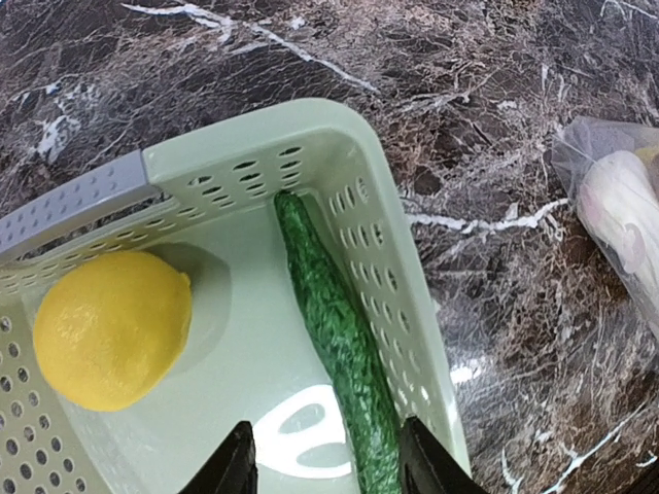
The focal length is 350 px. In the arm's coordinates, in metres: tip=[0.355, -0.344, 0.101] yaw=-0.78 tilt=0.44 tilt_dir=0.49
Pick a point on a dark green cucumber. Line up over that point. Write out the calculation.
Dark green cucumber: at (337, 326)
Spot straight below the gripper: (306, 354)
Offset right in the image ≈ 0.011 m
Offset up in the image ≈ 0.020 m
Image right, in the arm's axes = (cos(yaw), sin(yaw)) = (cos(-0.78), sin(-0.78)) = (0.711, -0.703)
Image up, in the arm's axes = (-sin(yaw), cos(yaw)) = (0.703, 0.711)
Move = offset right × image right + offset up × image up = 0.011 × (0.711, -0.703) + 0.020 × (0.703, 0.711) = (0.022, 0.006) m
Goal = tip + move = (0.355, -0.344) + (0.022, 0.006) = (0.377, -0.338) m
Length of the move = √(0.022² + 0.006²) = 0.023 m
Lined up before moving (within 0.02 m)? 0.023 ≥ 0.02, so no
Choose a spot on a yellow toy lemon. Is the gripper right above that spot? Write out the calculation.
Yellow toy lemon: at (113, 321)
Spot straight below the gripper: (306, 354)
Offset right in the image ≈ -0.078 m
Offset up in the image ≈ 0.028 m
Image right, in the arm's axes = (cos(yaw), sin(yaw)) = (cos(-0.78), sin(-0.78)) = (0.711, -0.703)
Image up, in the arm's axes = (-sin(yaw), cos(yaw)) = (0.703, 0.711)
Move = offset right × image right + offset up × image up = -0.078 × (0.711, -0.703) + 0.028 × (0.703, 0.711) = (-0.036, 0.075) m
Goal = tip + move = (0.355, -0.344) + (-0.036, 0.075) = (0.319, -0.269) m
Length of the move = √((-0.036)² + 0.075²) = 0.083 m
Lined up (within 0.02 m)? 0.083 ≥ 0.02, so no
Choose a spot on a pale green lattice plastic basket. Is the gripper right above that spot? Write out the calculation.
Pale green lattice plastic basket: at (248, 365)
Spot straight below the gripper: (306, 354)
Offset right in the image ≈ -0.030 m
Offset up in the image ≈ -0.005 m
Image right, in the arm's axes = (cos(yaw), sin(yaw)) = (cos(-0.78), sin(-0.78)) = (0.711, -0.703)
Image up, in the arm's axes = (-sin(yaw), cos(yaw)) = (0.703, 0.711)
Move = offset right × image right + offset up × image up = -0.030 × (0.711, -0.703) + (-0.005) × (0.703, 0.711) = (-0.025, 0.018) m
Goal = tip + move = (0.355, -0.344) + (-0.025, 0.018) = (0.330, -0.326) m
Length of the move = √((-0.025)² + 0.018²) = 0.031 m
Lined up (within 0.02 m)? 0.031 ≥ 0.02, so no
